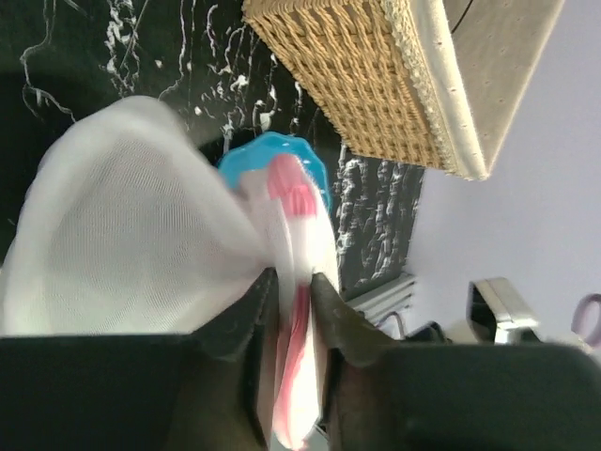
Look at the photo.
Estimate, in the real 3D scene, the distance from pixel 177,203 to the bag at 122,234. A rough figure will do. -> around 35 mm
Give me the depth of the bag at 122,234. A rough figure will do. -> around 194 mm
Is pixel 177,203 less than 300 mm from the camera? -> yes
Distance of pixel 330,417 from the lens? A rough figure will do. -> around 90 mm
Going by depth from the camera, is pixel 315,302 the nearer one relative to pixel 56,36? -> yes
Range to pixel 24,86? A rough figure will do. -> around 228 mm
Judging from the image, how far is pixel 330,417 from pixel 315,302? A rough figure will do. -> around 39 mm
